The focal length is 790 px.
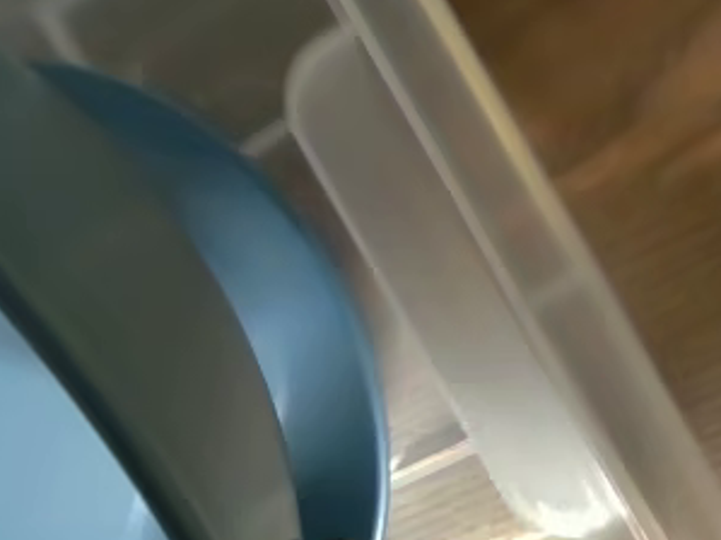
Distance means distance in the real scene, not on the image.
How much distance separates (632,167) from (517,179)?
0.094ft

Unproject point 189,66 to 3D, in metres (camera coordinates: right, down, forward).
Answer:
(-0.049, -0.058, 0.224)

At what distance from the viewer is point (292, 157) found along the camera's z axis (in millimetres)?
222

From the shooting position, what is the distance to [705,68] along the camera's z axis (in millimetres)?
203

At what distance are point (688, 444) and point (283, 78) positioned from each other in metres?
0.149

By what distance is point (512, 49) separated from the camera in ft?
0.689

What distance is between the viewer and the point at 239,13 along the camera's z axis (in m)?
0.219

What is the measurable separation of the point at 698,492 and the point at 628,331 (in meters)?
0.049

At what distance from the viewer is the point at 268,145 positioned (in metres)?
0.223

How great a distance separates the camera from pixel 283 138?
0.729 feet

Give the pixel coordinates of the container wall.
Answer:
(493,244)

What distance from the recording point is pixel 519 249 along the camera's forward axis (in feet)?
0.709

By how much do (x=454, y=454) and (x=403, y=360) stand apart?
3.1 cm

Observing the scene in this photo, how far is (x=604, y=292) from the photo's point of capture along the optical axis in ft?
0.702

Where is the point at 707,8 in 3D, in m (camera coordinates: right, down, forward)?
(0.084, -0.063, 0.202)
